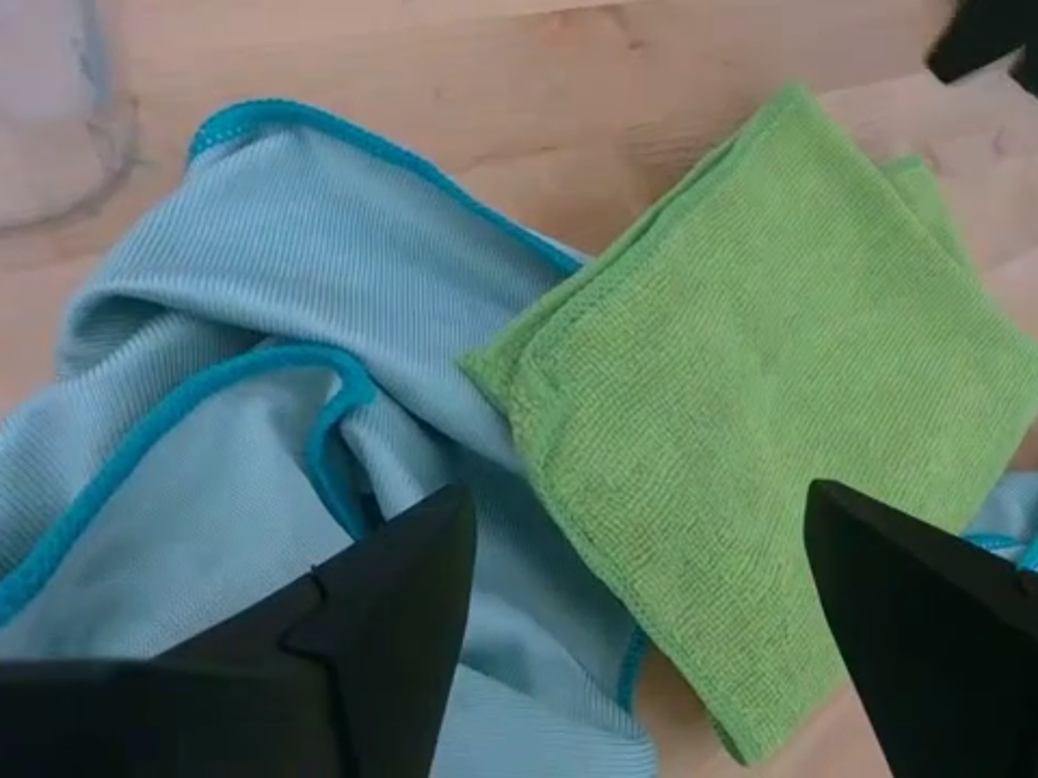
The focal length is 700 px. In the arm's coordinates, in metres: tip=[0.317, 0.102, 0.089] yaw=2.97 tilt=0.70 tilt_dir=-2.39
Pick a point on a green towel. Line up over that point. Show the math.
Green towel: at (792, 411)
Going straight down, the gripper lands at: (465, 524)
Gap right in the image ≈ 0.094 m
Gap up in the image ≈ 0.035 m
Image right, in the arm's axes = (cos(yaw), sin(yaw)) = (cos(2.97), sin(2.97)) = (-0.985, 0.171)
Image up, in the arm's axes = (-sin(yaw), cos(yaw)) = (-0.171, -0.985)
Move = gap right × image right + gap up × image up = 0.094 × (-0.985, 0.171) + 0.035 × (-0.171, -0.985) = (-0.099, -0.018) m
New position = tip + move = (0.317, 0.102) + (-0.099, -0.018) = (0.218, 0.084) m
Length of the move = √((-0.099)² + (-0.018)²) = 0.101 m
Lined up before the move (within 0.02 m)? 0.101 ≥ 0.02, so no
